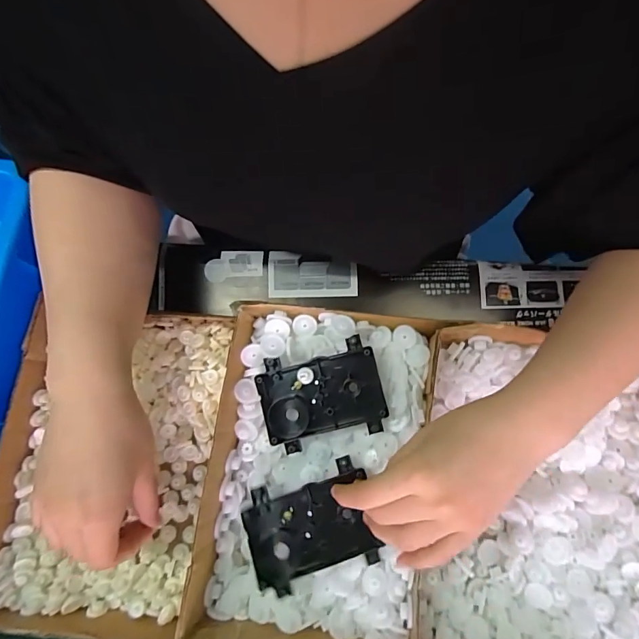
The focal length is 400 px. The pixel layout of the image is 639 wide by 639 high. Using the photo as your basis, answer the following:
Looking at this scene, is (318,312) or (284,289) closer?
(318,312)

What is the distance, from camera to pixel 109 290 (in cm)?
31.7

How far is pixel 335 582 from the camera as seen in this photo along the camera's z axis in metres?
0.31

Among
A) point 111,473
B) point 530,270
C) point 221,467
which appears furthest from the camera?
point 530,270

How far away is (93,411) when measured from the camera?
0.29 metres

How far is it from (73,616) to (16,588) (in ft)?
0.16

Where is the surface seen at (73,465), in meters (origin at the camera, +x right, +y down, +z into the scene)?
(-0.159, 0.096, 0.283)

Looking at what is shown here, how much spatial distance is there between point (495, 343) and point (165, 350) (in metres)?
0.30

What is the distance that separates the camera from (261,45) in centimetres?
19.0

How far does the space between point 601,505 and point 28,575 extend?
18.06 inches

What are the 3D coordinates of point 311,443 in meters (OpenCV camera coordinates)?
(-0.005, 0.108, 0.350)

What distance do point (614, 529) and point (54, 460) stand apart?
0.42 metres

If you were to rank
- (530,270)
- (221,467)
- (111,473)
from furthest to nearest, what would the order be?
(530,270) → (221,467) → (111,473)

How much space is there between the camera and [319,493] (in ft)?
1.07

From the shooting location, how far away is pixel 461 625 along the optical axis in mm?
298

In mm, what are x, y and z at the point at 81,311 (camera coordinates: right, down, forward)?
(-163, -5, 303)

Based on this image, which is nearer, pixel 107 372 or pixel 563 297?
pixel 107 372

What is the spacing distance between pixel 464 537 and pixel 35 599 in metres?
0.33

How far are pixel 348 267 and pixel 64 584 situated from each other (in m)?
0.35

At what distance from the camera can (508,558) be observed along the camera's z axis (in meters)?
0.32

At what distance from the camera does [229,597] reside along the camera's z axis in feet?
1.07

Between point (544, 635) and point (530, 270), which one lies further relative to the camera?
point (530, 270)

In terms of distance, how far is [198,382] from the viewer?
1.206ft
